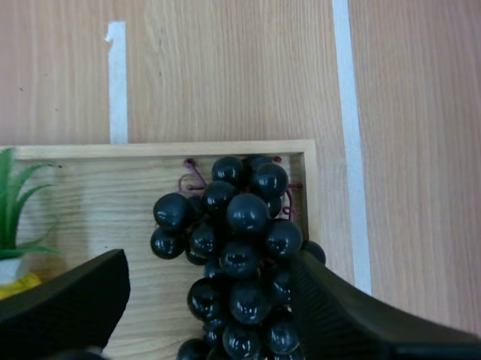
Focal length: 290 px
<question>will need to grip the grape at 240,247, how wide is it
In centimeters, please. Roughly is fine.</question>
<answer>Something like 2 centimeters.</answer>
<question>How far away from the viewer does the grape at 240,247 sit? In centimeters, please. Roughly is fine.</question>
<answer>Close to 14 centimeters.</answer>
